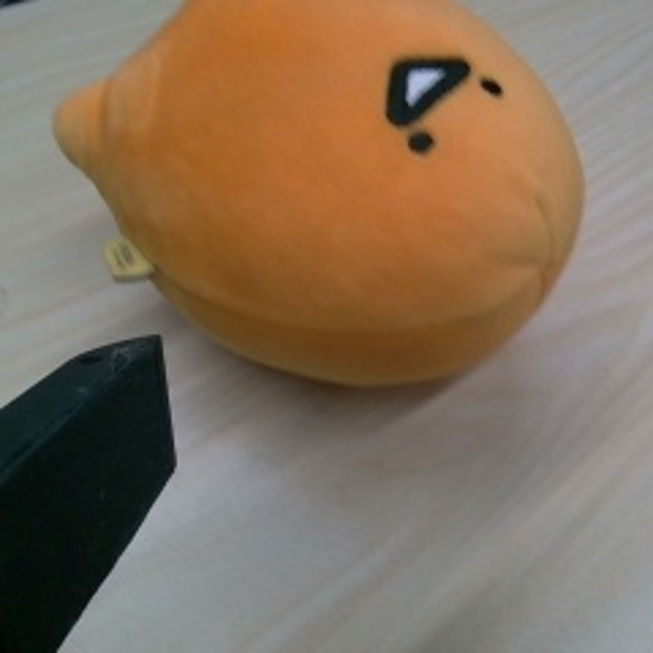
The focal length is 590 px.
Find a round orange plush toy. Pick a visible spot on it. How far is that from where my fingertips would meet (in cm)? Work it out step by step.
Where the fingertips would meet: pixel (455, 365), depth ≈ 11.4 cm
Round orange plush toy: pixel (322, 151), depth ≈ 13.3 cm
Ahead = object depth − fingertip depth = 13.3 − 11.4 = 1.9 cm
Right of the fingertips ≈ -2.8 cm
Down from the fingertips ≈ -4.7 cm
Straight-line distance = √(ahead² + right² + down²) = √(1.9² + (-2.8)² + (-4.7)²) = 5.8 cm
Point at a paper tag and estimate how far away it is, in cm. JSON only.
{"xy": [131, 268], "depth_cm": 15.9}
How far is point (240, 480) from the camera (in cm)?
17.8
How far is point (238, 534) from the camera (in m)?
0.168
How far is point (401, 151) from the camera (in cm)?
13.2
